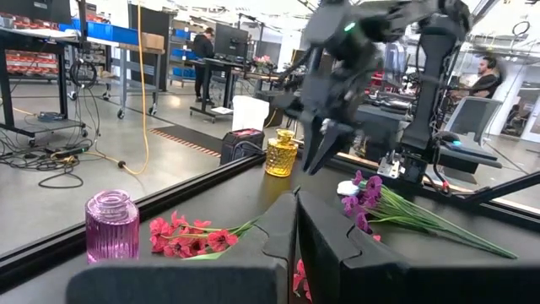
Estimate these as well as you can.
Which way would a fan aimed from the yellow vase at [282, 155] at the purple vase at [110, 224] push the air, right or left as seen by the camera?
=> left
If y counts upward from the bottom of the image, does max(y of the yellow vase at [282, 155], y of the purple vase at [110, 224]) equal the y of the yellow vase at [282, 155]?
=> yes
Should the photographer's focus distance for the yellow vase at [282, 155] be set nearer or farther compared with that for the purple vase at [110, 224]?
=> farther
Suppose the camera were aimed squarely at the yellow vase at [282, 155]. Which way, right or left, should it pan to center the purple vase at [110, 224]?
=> left
